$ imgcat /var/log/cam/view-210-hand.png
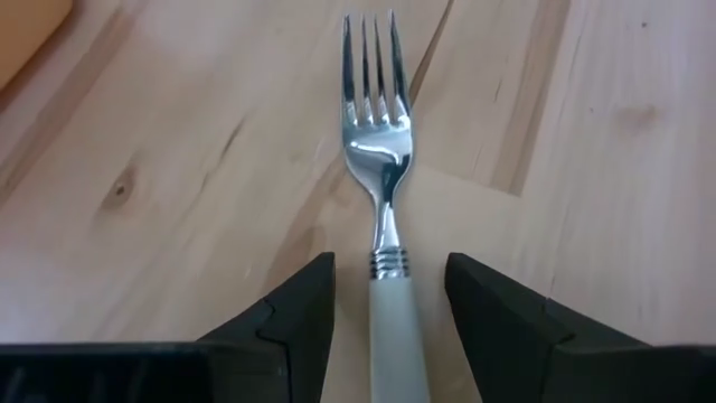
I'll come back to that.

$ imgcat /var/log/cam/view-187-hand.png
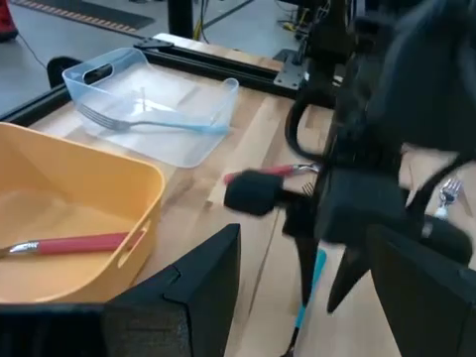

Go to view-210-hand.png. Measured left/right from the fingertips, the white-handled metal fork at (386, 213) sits 3mm left.
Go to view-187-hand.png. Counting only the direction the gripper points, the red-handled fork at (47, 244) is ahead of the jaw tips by 155mm.
